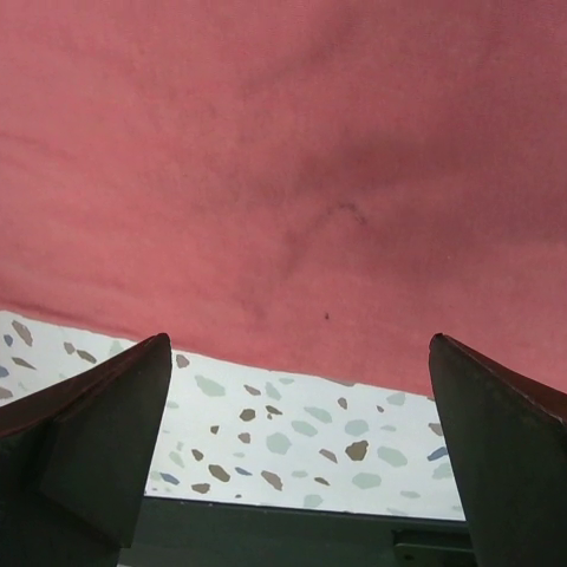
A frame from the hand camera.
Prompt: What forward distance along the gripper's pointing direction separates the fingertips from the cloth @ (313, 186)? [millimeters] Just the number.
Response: 70

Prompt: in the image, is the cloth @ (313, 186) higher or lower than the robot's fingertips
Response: higher

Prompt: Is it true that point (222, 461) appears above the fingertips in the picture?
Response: no

